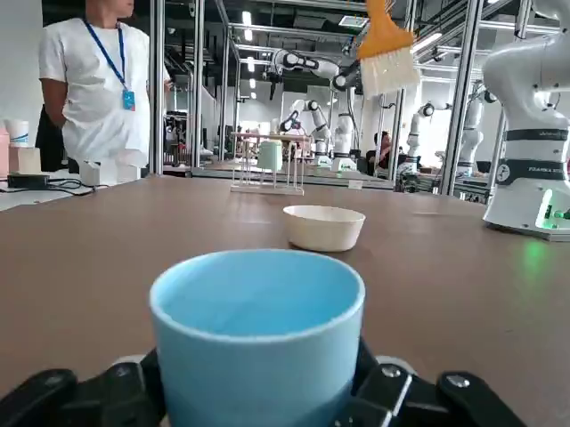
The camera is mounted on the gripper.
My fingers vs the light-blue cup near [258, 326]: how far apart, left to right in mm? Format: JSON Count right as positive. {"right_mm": -4}
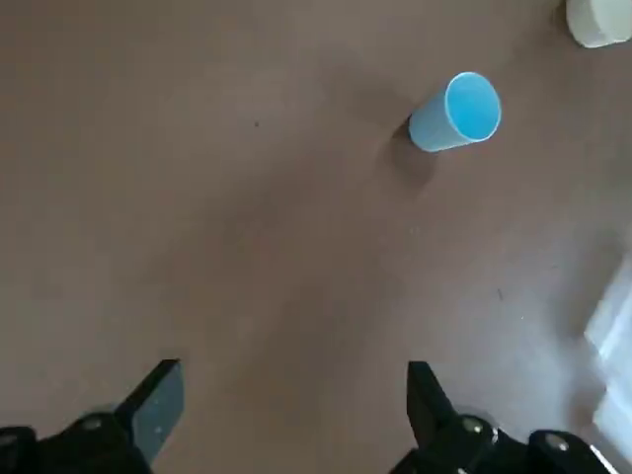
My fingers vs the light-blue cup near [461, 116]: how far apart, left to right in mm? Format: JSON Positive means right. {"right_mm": 175}
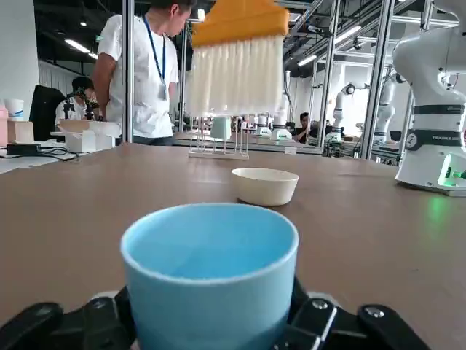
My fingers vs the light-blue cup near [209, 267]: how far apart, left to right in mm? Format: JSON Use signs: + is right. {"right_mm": -5}
